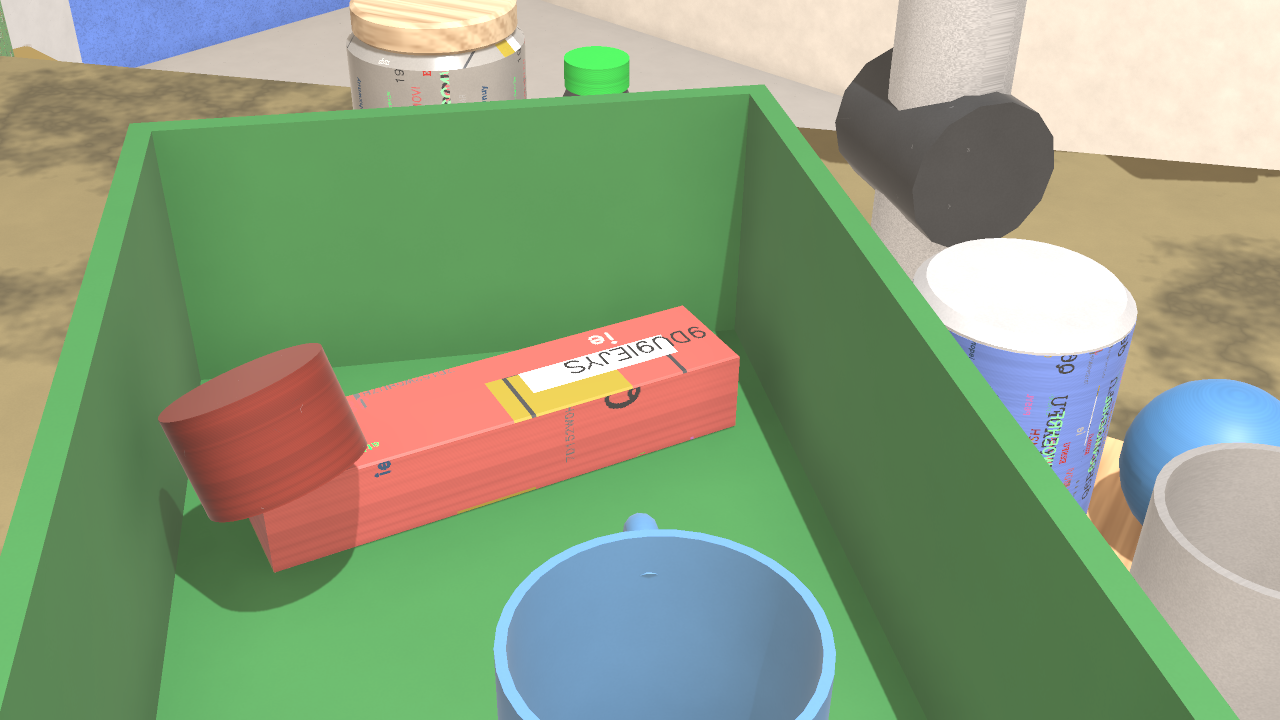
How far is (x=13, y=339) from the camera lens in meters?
0.615

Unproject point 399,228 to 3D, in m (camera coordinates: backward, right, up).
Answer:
(-0.562, -0.102, 0.056)

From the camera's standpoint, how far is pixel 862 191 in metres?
0.760

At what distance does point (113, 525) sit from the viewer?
38.9 cm

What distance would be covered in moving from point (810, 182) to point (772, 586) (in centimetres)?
18.7

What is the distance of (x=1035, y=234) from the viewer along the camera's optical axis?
0.719m

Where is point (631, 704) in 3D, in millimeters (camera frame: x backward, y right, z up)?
(-398, -3, -103)

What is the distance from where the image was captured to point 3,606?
298 mm

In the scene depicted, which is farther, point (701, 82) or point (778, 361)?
point (701, 82)

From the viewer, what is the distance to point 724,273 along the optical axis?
60.6 cm

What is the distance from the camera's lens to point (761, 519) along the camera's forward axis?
0.508 m

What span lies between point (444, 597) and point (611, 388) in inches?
4.13

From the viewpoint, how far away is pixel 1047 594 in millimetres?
335

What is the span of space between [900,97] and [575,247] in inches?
5.99

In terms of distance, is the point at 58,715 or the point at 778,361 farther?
the point at 778,361

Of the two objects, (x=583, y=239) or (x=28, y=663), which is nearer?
(x=28, y=663)

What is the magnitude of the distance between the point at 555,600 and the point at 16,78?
0.703 m
